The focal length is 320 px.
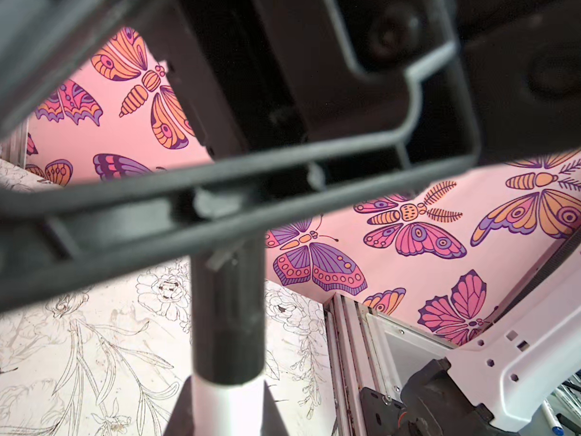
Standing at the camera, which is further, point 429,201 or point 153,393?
point 429,201

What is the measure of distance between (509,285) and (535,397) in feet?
1.359

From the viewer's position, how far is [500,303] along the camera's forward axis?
710mm

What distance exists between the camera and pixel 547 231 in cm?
65.6

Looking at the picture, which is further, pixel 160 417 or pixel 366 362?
pixel 366 362

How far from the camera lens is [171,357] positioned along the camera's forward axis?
391mm

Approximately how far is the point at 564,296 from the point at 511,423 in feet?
0.372

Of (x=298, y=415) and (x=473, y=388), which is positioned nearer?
(x=473, y=388)

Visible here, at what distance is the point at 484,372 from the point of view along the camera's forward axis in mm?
344

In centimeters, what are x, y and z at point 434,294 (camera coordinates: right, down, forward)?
(26.8, 13.8, 70.3)

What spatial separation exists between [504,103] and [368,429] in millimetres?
484

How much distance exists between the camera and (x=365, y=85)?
0.052 meters

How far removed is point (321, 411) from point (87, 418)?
288mm

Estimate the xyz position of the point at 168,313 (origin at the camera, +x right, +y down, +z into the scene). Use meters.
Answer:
(-0.178, 0.130, 0.442)

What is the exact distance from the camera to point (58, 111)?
55.0cm

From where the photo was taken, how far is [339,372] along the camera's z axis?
1.718ft

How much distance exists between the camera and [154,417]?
324mm
